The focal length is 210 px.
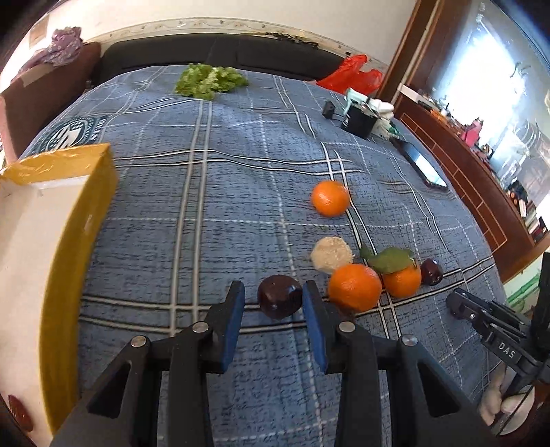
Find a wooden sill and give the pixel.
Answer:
(481, 179)

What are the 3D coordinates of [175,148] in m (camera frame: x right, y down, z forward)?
(-0.107, -0.091, 0.200)

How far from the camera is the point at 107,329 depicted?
0.091 meters

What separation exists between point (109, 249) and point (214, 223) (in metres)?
0.087

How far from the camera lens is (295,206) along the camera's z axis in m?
0.190

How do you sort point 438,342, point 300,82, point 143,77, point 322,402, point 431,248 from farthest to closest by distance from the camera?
1. point 300,82
2. point 143,77
3. point 431,248
4. point 438,342
5. point 322,402

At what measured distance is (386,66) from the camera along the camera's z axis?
3.836 ft

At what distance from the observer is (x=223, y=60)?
37.28 inches

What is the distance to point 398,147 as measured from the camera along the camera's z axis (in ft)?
1.172

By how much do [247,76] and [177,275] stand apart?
49.8 centimetres

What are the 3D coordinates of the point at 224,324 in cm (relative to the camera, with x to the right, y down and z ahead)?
(-2.0, 3.8, 7.8)

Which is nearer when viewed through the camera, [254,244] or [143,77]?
[254,244]

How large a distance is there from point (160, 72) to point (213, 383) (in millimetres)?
604

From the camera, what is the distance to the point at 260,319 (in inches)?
4.96

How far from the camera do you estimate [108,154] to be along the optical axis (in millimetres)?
127

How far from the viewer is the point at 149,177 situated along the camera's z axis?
171mm

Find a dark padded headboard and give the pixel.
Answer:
[220,51]

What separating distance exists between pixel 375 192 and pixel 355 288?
0.145 meters

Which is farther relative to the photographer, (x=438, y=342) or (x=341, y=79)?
(x=341, y=79)
